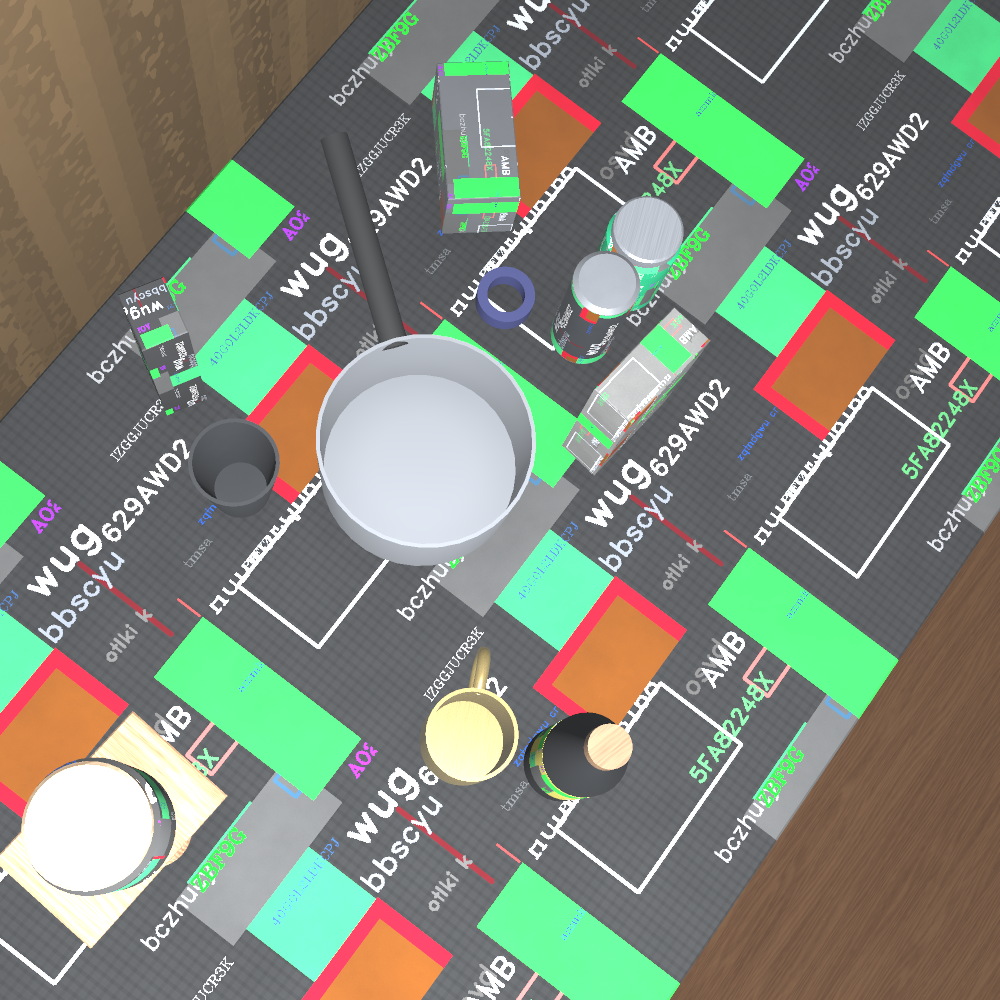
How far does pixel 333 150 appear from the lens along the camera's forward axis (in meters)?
1.22

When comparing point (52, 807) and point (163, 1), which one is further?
point (163, 1)

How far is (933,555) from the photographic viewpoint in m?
1.33

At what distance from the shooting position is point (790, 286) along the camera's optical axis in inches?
53.78

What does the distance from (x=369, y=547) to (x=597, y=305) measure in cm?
26.5

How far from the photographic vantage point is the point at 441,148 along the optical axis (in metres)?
1.30

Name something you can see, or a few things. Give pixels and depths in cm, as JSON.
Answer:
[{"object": "box", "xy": [164, 344], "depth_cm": 112.2}]

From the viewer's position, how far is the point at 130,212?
1.99 m

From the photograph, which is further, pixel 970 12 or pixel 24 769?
pixel 970 12

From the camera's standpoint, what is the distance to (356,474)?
128.6 centimetres

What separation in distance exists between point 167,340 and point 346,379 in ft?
0.53

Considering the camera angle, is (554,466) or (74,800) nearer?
(74,800)

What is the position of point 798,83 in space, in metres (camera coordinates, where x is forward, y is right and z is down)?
(1.409, 0.269, -0.375)

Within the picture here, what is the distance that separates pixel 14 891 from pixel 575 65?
0.84 metres

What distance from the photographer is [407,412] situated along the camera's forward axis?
1.30m

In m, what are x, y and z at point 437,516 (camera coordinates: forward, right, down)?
(1.285, -0.051, 0.014)

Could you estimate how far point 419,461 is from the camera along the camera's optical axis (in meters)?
1.29

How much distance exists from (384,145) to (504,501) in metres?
0.33
